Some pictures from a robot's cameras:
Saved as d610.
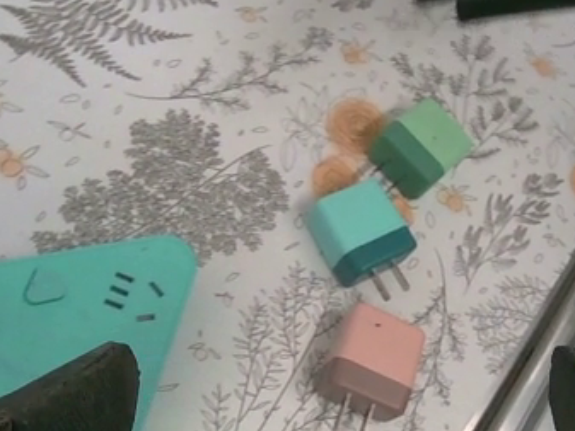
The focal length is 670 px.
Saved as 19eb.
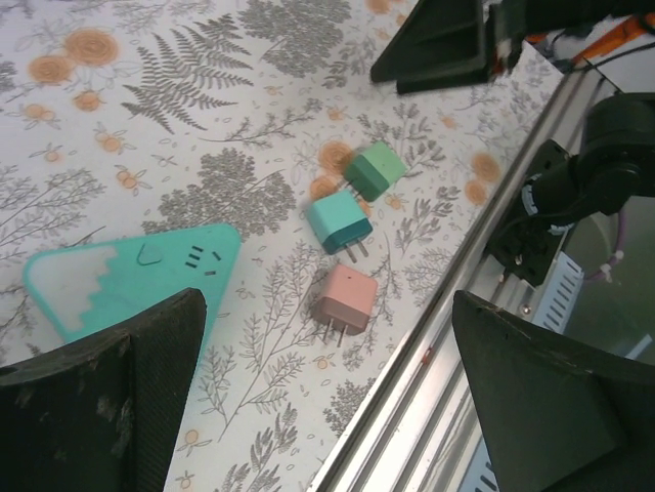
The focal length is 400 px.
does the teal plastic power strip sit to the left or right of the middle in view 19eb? Left.
